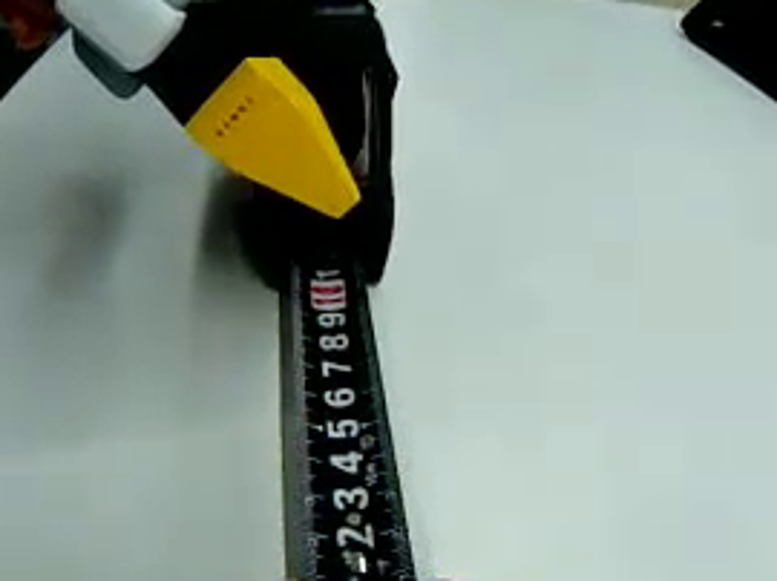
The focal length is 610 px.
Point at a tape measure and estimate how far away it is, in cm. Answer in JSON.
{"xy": [346, 516], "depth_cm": 12.5}
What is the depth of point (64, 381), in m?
0.173
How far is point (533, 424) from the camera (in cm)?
16.4
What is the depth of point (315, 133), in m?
0.165
